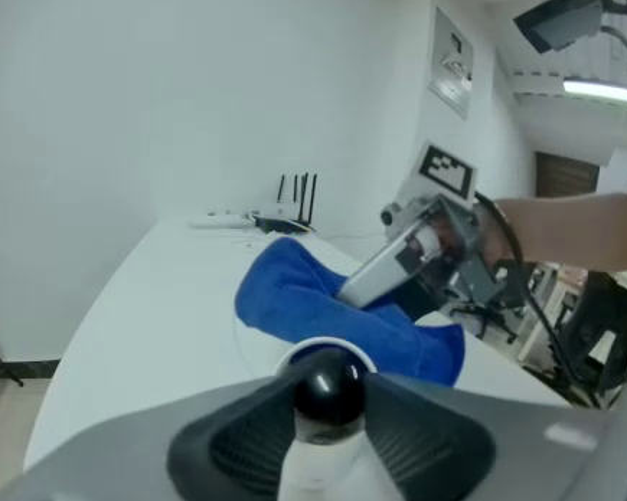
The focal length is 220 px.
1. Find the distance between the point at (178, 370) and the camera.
Roughly 19.6 cm.
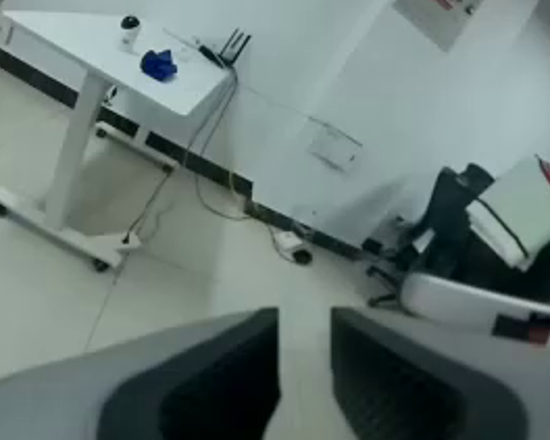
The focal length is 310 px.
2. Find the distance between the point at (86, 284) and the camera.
Roughly 104.9 cm.
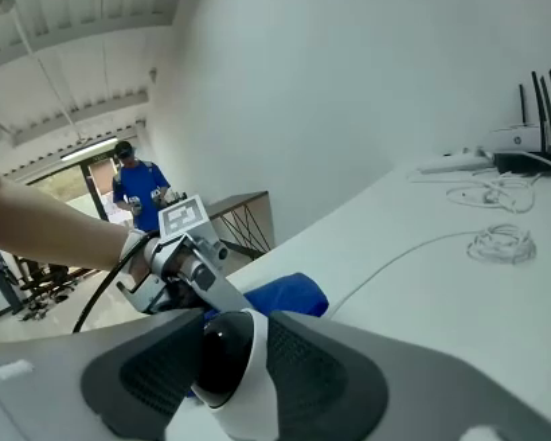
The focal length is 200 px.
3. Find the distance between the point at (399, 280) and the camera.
Roughly 25.0 cm.
